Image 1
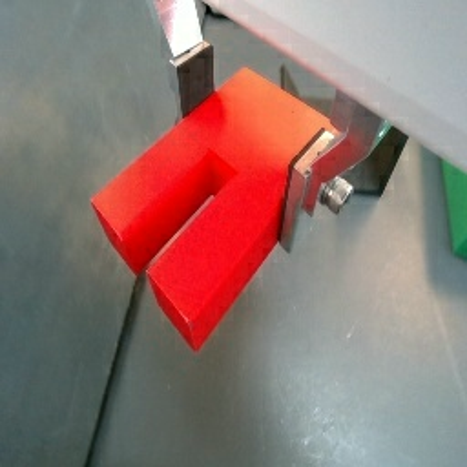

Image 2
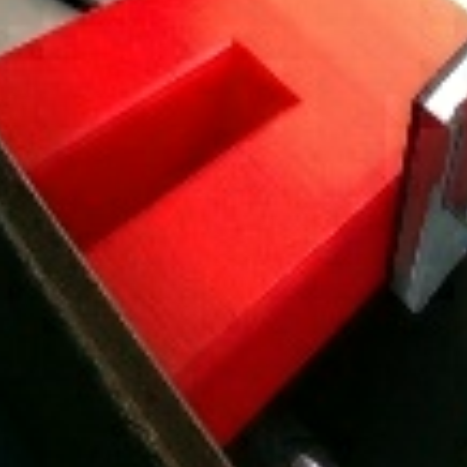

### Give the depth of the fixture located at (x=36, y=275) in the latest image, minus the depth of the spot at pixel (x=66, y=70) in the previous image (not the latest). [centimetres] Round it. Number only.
-16

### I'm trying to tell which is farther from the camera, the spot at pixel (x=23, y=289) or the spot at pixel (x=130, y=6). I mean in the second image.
spot at pixel (x=130, y=6)

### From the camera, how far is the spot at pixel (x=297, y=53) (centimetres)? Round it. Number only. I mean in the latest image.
13

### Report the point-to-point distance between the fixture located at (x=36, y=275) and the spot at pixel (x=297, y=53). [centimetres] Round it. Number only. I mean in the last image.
7

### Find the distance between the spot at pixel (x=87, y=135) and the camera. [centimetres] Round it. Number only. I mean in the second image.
12

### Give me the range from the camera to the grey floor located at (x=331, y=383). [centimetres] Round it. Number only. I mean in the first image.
20

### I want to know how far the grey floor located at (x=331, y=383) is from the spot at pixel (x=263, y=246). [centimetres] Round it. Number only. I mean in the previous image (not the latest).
12

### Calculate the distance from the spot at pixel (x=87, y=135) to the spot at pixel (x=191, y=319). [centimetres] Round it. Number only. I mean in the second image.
4

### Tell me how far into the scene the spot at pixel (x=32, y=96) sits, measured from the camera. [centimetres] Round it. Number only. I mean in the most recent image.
12

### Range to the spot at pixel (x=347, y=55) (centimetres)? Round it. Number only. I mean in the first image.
7

